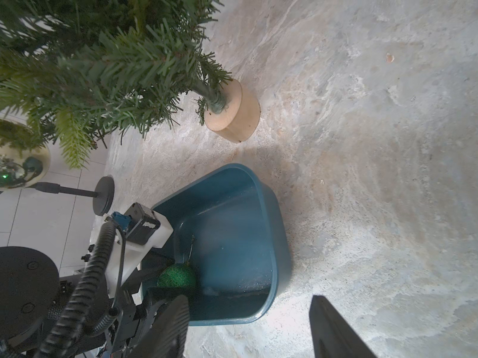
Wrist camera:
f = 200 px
the dark teal tub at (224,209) ahead of fingertips along the gripper's pointing direction - 216 millimetres.
left/right shift for the dark teal tub - 41 millimetres left.
